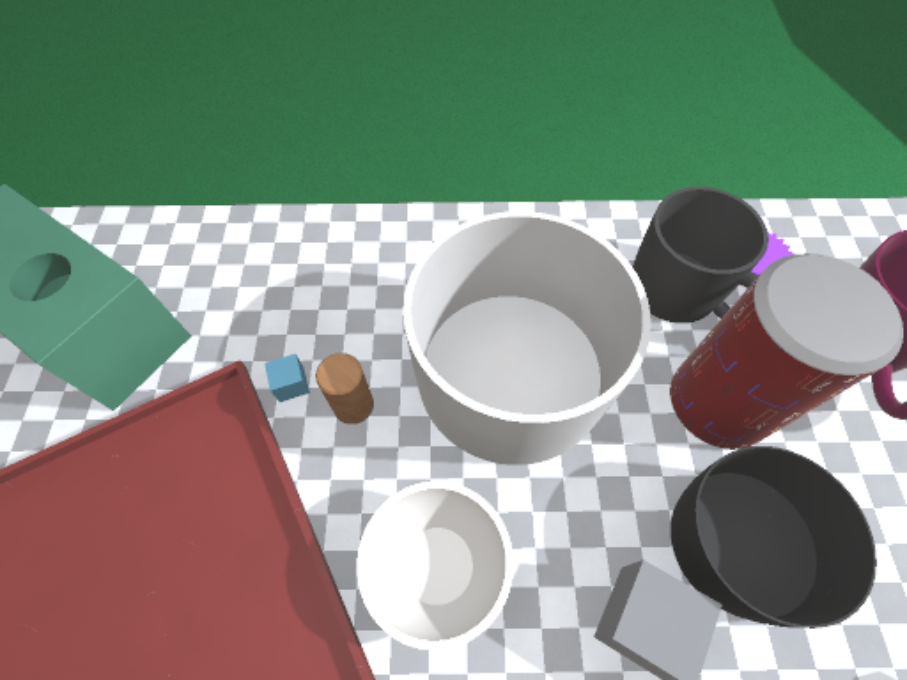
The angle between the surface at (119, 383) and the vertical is 0 degrees.
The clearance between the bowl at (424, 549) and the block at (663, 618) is 2.0 inches.
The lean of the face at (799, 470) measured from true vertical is 2 degrees.
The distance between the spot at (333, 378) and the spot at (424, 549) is 4.4 inches.
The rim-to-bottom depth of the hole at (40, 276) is 0.9 inches.
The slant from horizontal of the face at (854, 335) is 0 degrees.
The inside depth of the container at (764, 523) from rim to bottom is 1.7 inches.
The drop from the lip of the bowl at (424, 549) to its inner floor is 1.1 inches.
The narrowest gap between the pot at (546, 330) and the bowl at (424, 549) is 1.0 inches.
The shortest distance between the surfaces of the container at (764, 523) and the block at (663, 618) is 0.2 inches.
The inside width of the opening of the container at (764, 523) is 3.3 inches.
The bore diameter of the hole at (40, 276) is 1.3 inches.
